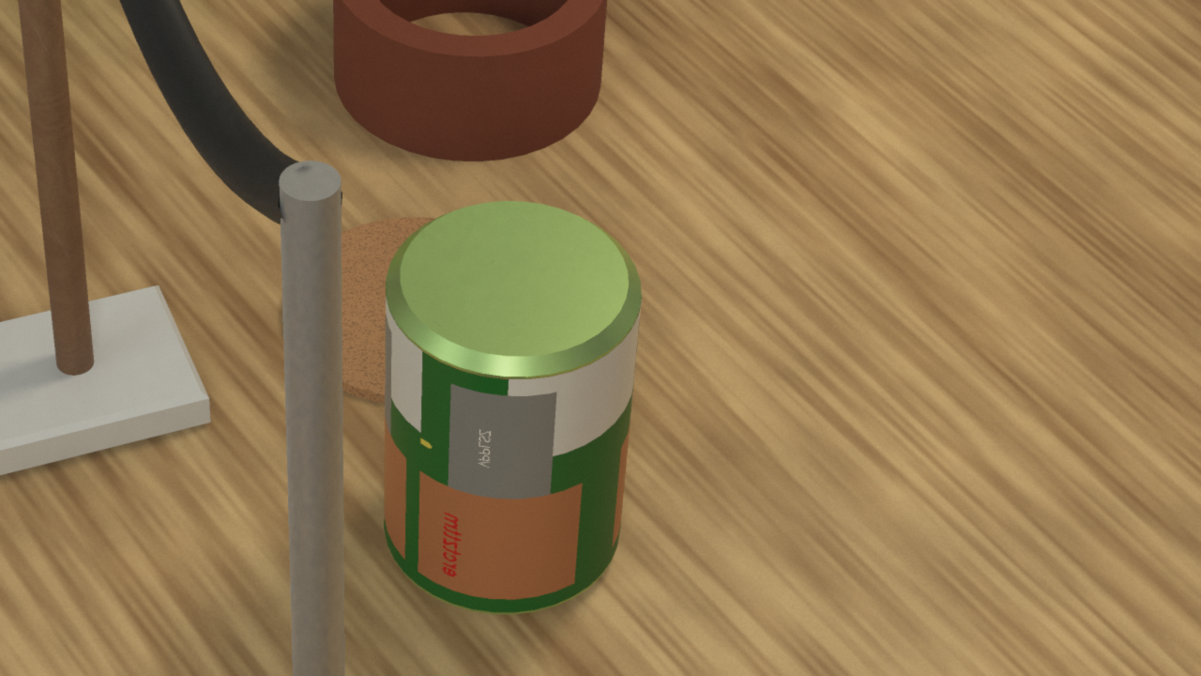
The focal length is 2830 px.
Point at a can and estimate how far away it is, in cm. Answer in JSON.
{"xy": [508, 405], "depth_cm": 79.9}
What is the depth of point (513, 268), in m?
0.817
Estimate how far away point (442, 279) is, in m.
0.812
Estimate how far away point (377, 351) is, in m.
0.941
